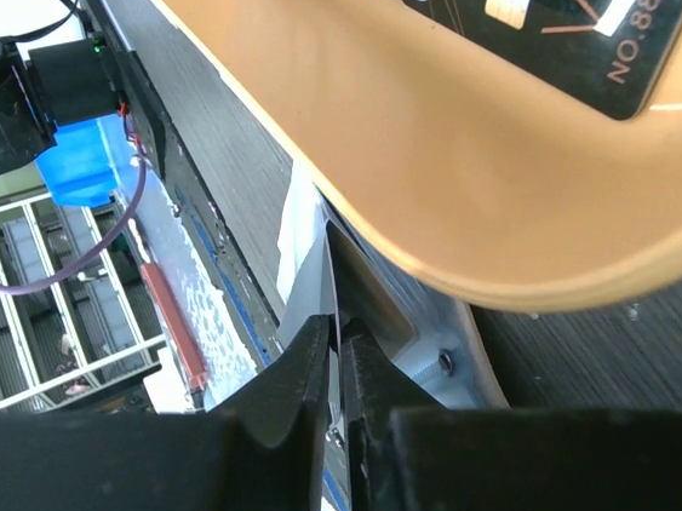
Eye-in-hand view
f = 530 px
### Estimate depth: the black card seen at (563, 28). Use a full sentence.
The distance from the camera to the black card seen at (563, 28) is 7 centimeters.

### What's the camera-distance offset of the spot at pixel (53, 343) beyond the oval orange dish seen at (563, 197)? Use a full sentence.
In this image, the spot at pixel (53, 343) is behind the oval orange dish seen at (563, 197) by roughly 351 centimeters.

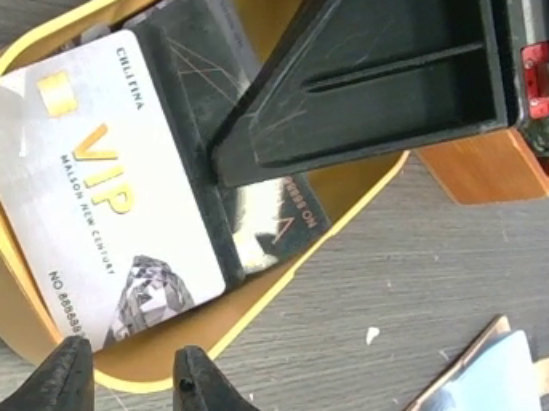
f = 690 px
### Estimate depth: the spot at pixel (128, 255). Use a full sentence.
The distance from the camera to the spot at pixel (128, 255) is 20 centimeters.

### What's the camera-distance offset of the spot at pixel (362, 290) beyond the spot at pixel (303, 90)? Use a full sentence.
In this image, the spot at pixel (362, 290) is behind the spot at pixel (303, 90) by roughly 12 centimeters.

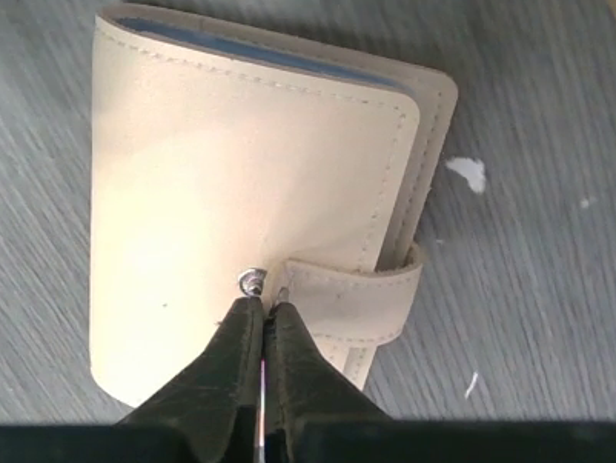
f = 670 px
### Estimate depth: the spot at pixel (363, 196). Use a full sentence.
The distance from the camera to the spot at pixel (363, 196) is 14 centimeters.

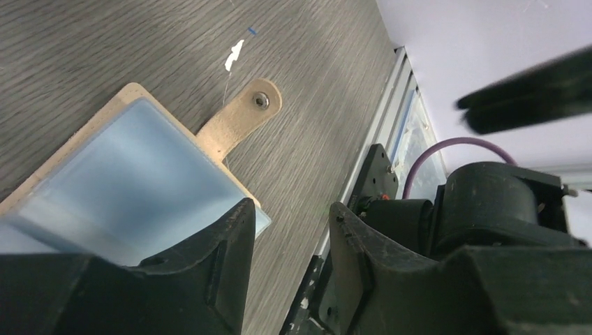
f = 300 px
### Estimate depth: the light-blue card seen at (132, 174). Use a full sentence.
The distance from the camera to the light-blue card seen at (132, 174) is 13 centimeters.

